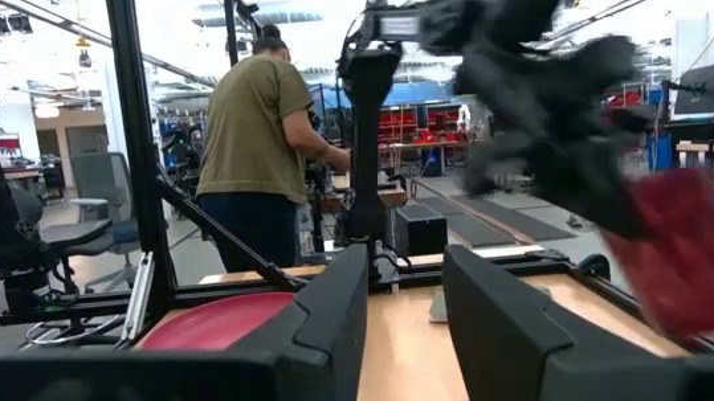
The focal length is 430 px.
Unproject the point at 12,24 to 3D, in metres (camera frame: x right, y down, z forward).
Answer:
(-3.519, -1.802, 4.371)

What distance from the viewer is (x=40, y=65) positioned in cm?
467.7

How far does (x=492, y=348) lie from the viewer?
2.96 inches

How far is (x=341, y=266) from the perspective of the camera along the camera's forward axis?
0.09 metres

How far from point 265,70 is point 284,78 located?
0.06 m

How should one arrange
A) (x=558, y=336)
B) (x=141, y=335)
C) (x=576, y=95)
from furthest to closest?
(x=141, y=335) → (x=576, y=95) → (x=558, y=336)

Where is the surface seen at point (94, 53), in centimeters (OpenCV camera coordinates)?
(-291.2, -163.6, 474.7)

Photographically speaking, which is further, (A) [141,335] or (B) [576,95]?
(A) [141,335]

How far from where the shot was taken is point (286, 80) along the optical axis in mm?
1416

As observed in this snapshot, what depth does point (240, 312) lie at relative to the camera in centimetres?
69.8

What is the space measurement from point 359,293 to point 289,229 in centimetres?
140.5

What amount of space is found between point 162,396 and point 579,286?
2.555ft

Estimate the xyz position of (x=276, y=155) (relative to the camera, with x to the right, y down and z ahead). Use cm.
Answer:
(-26.5, -14.9, 141.9)

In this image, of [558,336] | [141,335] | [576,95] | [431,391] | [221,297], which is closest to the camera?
[558,336]

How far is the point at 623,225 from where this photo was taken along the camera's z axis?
295 millimetres

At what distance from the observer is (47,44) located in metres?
4.62

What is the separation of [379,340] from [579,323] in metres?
0.54

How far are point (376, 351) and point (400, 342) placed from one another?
37 mm

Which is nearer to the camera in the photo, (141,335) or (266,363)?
(266,363)

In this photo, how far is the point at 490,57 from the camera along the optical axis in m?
0.36

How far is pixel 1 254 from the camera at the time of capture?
0.73 metres

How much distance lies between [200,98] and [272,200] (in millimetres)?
4437

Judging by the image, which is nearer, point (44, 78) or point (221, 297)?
point (221, 297)
